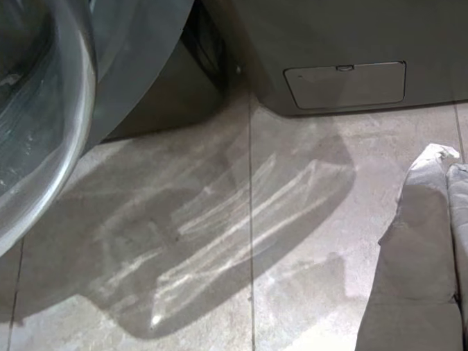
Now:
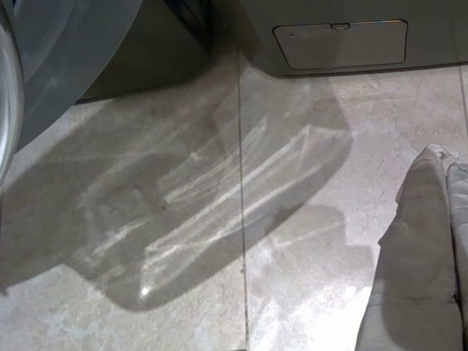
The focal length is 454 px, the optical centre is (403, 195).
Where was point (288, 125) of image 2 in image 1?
[295, 161]
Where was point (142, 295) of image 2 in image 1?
[153, 323]
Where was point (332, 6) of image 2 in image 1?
[337, 50]
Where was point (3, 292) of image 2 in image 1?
[20, 322]
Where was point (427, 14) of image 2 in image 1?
[423, 57]
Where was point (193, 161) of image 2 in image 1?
[206, 195]
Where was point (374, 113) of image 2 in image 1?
[375, 148]
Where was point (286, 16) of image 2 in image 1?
[296, 59]
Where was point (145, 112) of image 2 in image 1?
[162, 151]
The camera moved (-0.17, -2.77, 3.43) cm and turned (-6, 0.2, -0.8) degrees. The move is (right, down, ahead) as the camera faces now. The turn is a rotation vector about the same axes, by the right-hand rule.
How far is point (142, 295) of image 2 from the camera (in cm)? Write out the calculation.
Same point in image 1: (153, 323)
Lens distortion: small
With the camera's turn undone = (153, 323) rotated by (6, -0.2, 0.8) degrees = (155, 270)
Shift in y = 270 - 295 = -25 px
Pixels from centre = 270 - 195 = 75 px
Depth = (focal length · move down - pixels from centre · move ahead) / shift = (454 · (-2.77) - 75 · 3.43) / (-25) = (-1257.58 - 257.25) / (-25) = -1514.83 / (-25) = 60.6 cm
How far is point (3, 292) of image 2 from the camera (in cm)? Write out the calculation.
Same point in image 1: (20, 322)
Lens distortion: too large to triangulate
Depth by eye ≈ 60.1 cm
